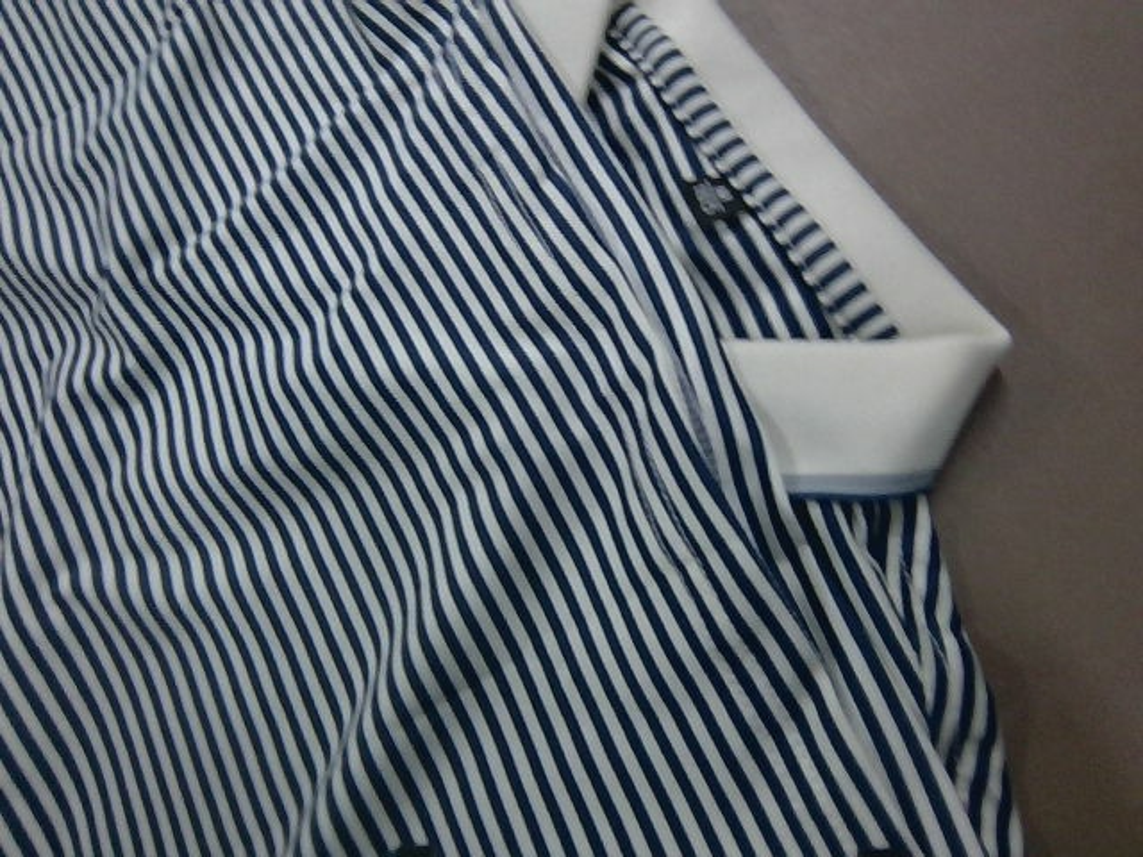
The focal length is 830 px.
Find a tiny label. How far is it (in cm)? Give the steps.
Location: (711, 200)
Edges: (691, 206), (733, 189)
Span in pixels = sqrt((733 - 691)^2 + (206 - 189)^2) = 45 px
True span: about 1.2 cm
Depth = focal length * true span / span in pixels = 830 * 1.2 / 45 = 22.1 cm
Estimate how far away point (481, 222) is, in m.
0.237
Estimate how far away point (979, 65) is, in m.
0.220
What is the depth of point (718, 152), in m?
0.227
